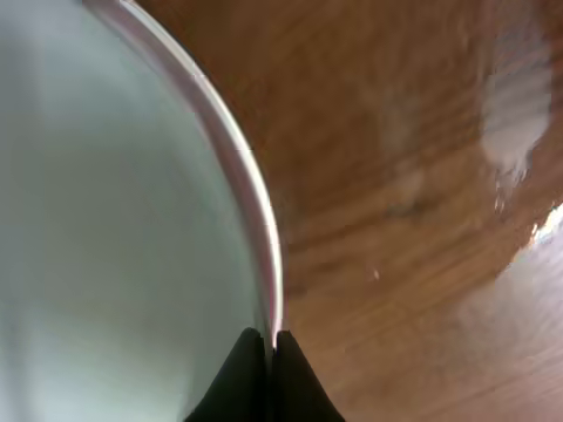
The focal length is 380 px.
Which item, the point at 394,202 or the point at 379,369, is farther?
the point at 379,369

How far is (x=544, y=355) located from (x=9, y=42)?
0.204 m

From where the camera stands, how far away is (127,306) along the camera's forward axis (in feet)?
0.429

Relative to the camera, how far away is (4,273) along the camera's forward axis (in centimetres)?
13.2

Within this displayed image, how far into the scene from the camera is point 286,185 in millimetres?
125

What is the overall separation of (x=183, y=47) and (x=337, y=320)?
0.106 m

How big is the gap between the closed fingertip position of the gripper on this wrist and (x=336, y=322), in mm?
52

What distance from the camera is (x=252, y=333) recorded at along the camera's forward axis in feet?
0.291

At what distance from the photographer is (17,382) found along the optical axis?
14.6 centimetres

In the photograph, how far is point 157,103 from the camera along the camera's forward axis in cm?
11.3

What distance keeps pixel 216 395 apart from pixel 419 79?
99 mm

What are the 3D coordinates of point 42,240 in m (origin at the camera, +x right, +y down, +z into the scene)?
(-0.082, 0.010, 0.127)

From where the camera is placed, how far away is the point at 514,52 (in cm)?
10.8

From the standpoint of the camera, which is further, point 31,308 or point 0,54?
point 31,308

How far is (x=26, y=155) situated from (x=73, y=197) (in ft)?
0.064

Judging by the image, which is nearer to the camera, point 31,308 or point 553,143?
point 553,143

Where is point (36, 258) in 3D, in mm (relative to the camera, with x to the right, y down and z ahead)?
(-86, 17, 129)

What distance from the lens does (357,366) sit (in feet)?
0.481

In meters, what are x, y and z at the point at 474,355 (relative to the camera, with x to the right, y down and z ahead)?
(0.070, 0.053, 0.141)

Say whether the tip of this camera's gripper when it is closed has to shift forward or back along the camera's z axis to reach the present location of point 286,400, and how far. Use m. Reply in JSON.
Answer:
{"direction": "back", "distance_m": 0.033}

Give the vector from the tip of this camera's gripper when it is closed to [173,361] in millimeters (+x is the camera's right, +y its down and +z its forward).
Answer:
(-34, 18, 37)

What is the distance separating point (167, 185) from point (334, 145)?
0.178 feet

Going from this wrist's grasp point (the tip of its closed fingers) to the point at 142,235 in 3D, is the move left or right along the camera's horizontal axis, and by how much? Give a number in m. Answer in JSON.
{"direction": "left", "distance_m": 0.042}

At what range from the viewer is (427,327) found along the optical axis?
139 millimetres
